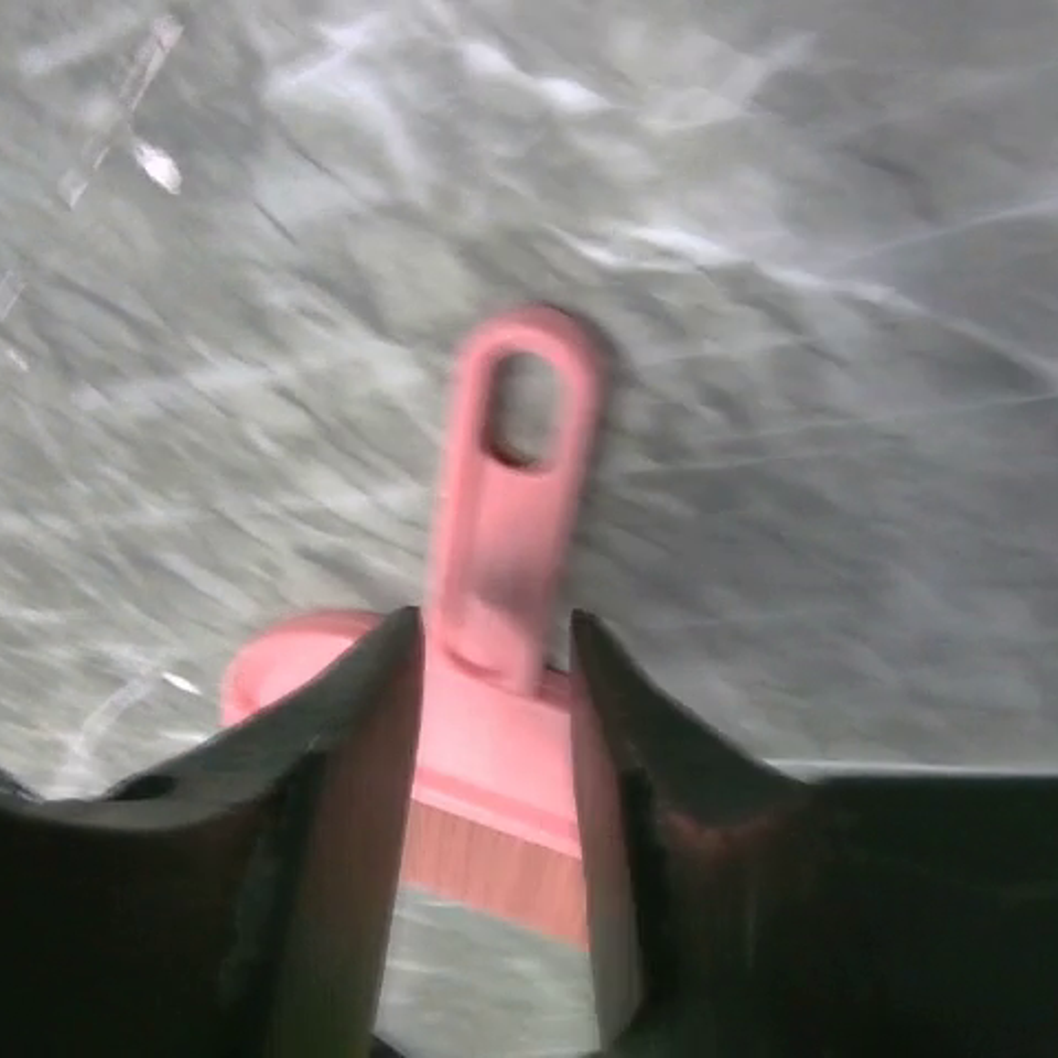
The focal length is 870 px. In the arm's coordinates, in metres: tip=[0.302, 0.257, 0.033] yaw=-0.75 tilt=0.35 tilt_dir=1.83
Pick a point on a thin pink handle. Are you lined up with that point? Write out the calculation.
Thin pink handle: pixel (503, 527)
Going straight down, the gripper lands at: (513, 586)
Offset right in the image ≈ -0.002 m
Offset up in the image ≈ 0.014 m
Image right, in the arm's axes = (cos(yaw), sin(yaw)) = (cos(-0.75), sin(-0.75)) = (0.732, -0.682)
Image up, in the arm's axes = (-sin(yaw), cos(yaw)) = (0.682, 0.732)
Move = offset right · image right + offset up · image up = -0.002 · (0.732, -0.682) + 0.014 · (0.682, 0.732) = (0.008, 0.012) m
New position = tip + move = (0.302, 0.257) + (0.008, 0.012) = (0.310, 0.269) m
Distance to move = √(0.008² + 0.012²) = 0.014 m
Lined up (within 0.02 m)? 0.014 < 0.02, so yes
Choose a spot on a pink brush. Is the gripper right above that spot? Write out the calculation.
Pink brush: pixel (494, 843)
Going straight down, the gripper lands at: (513, 586)
Offset right in the image ≈ -0.007 m
Offset up in the image ≈ -0.092 m
Image right, in the arm's axes = (cos(yaw), sin(yaw)) = (cos(-0.75), sin(-0.75)) = (0.732, -0.682)
Image up, in the arm's axes = (-sin(yaw), cos(yaw)) = (0.682, 0.732)
Move = offset right · image right + offset up · image up = -0.007 · (0.732, -0.682) + (-0.092) · (0.682, 0.732) = (-0.068, -0.063) m
New position = tip + move = (0.302, 0.257) + (-0.068, -0.063) = (0.234, 0.194) m
Distance to move = √((-0.068)² + (-0.063)²) = 0.093 m
Lined up (within 0.02 m)? 0.093 ≥ 0.02, so no
